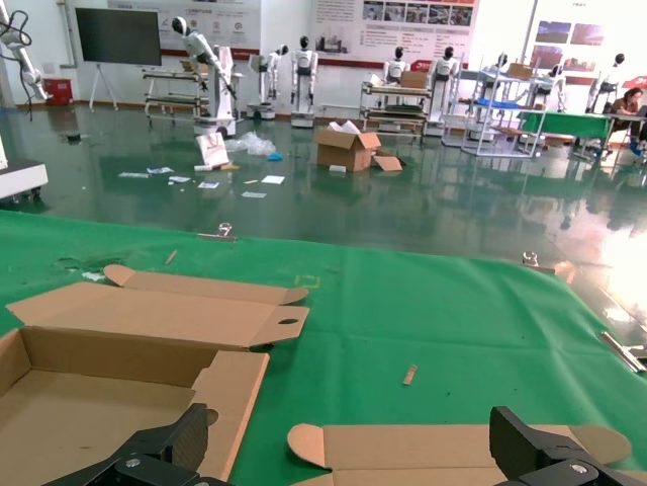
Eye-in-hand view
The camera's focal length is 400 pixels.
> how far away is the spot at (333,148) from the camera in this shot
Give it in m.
Somewhere near 4.040m.
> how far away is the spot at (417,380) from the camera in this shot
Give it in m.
Somewhere near 0.441m.
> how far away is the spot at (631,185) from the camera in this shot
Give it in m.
Somewhere near 4.465m.
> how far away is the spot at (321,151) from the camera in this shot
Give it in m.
Somewhere near 4.113m.
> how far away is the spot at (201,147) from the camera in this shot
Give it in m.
Somewhere near 3.672m.
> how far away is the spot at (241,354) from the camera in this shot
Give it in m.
Somewhere near 0.381m.
